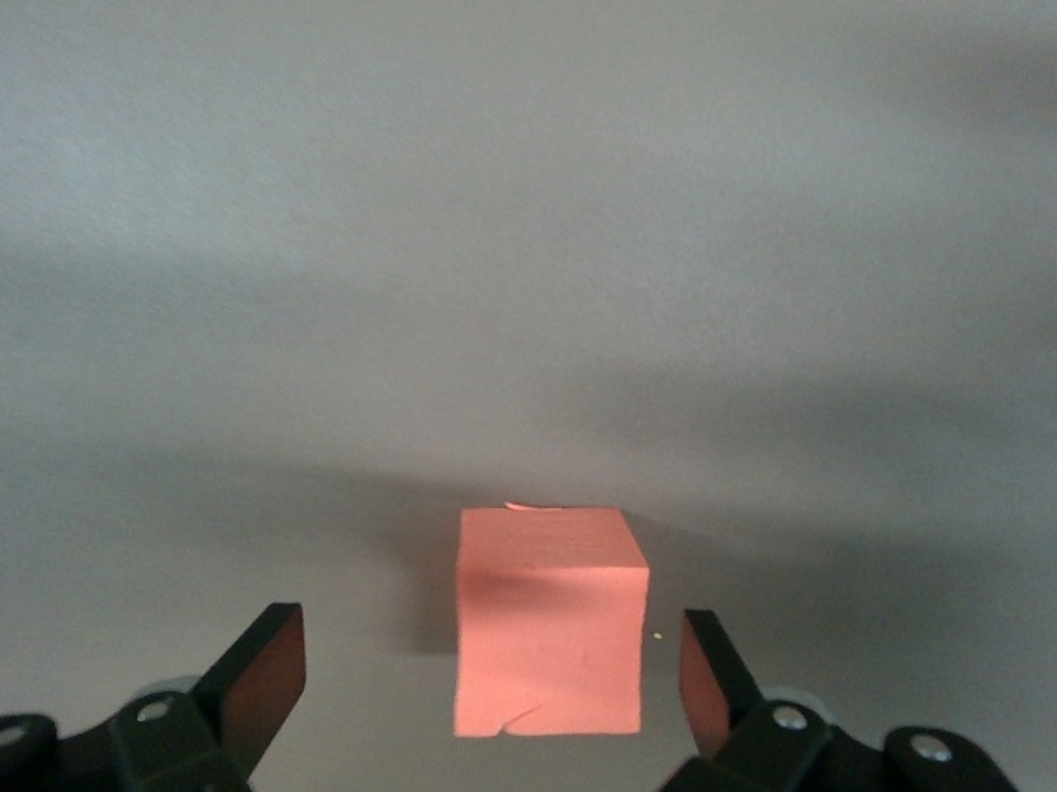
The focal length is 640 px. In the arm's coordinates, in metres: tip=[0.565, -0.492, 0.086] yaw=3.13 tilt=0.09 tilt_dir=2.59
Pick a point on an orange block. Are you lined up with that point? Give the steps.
Orange block: at (552, 578)
Where the gripper would land: (492, 593)
Offset right in the image ≈ 0.019 m
Offset up in the image ≈ 0.004 m
Image right, in the arm's axes = (cos(yaw), sin(yaw)) = (cos(3.13), sin(3.13)) = (-1.000, 0.012)
Image up, in the arm's axes = (-sin(yaw), cos(yaw)) = (-0.012, -1.000)
Move = offset right × image right + offset up × image up = 0.019 × (-1.000, 0.012) + 0.004 × (-0.012, -1.000) = (-0.019, -0.004) m
New position = tip + move = (0.565, -0.492) + (-0.019, -0.004) = (0.546, -0.496) m
Distance to move = √((-0.019)² + (-0.004)²) = 0.019 m
Lined up (within 0.02 m)? 0.019 < 0.02, so yes
